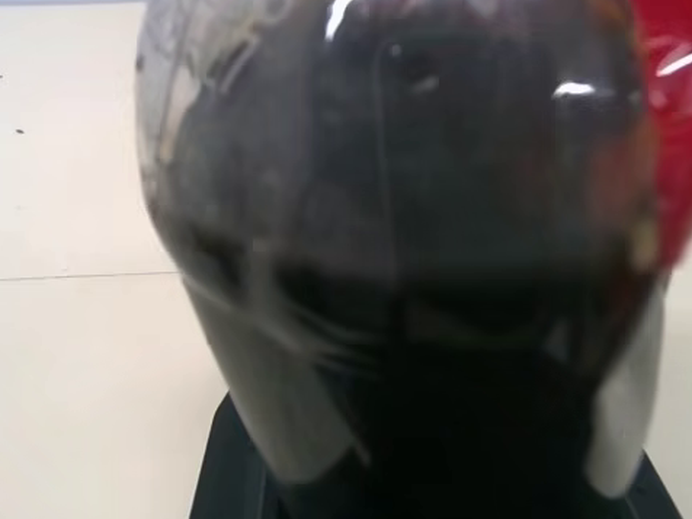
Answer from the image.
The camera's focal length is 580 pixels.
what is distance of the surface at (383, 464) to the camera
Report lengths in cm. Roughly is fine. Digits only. 7
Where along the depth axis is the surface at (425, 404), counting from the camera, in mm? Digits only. 71
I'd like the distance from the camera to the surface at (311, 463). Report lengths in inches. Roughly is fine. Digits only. 3
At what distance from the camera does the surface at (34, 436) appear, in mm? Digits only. 143
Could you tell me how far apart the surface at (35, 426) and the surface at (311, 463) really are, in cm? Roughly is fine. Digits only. 11
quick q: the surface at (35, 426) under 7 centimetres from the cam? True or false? false
